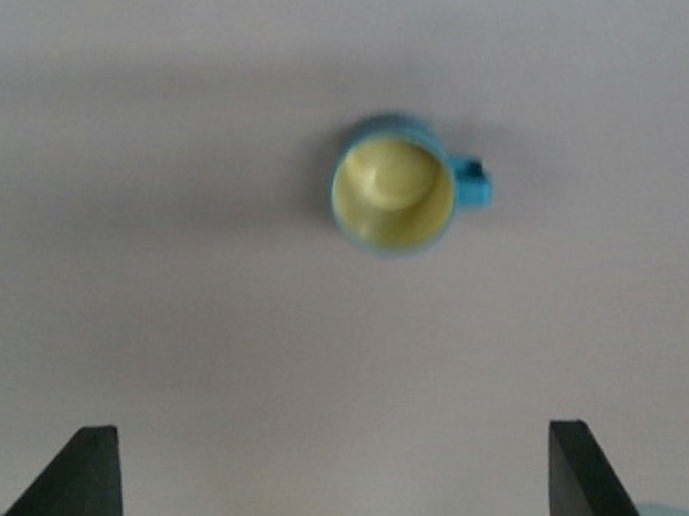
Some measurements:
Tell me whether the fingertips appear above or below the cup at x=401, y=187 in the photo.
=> below
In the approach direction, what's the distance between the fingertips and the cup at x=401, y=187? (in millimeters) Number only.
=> 395
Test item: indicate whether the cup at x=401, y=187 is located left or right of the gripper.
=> right
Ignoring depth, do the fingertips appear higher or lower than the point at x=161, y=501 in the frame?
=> higher
